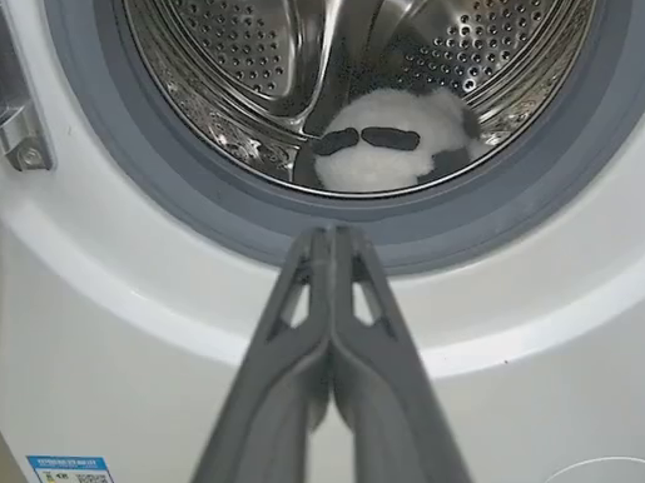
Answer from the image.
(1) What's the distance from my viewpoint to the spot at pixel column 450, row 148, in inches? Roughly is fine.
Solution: 22 inches
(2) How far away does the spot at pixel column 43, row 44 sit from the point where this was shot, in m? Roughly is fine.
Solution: 0.34 meters
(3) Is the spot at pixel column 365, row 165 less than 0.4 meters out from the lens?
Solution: no
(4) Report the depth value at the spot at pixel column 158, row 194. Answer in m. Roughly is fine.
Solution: 0.40 meters
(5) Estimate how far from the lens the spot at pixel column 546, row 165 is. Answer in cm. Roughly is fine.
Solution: 37 centimeters
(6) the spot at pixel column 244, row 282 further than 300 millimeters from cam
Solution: yes
